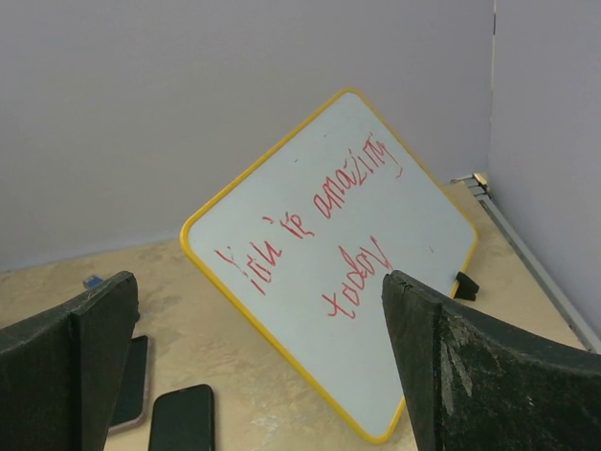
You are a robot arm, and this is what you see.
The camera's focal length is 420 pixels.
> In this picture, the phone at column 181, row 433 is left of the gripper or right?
left
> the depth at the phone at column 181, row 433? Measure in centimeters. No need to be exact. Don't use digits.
forty-six centimetres
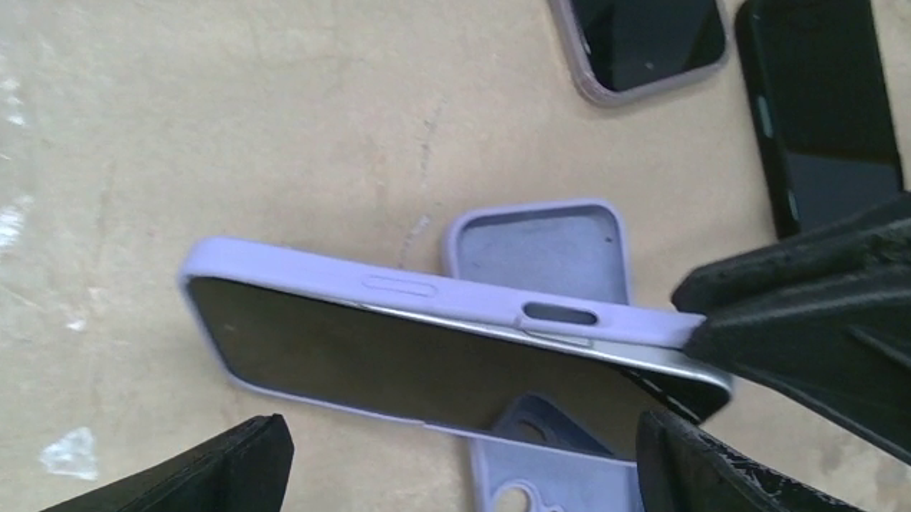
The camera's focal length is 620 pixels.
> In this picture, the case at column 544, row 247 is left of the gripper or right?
right
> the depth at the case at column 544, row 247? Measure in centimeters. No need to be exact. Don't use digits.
twenty-four centimetres
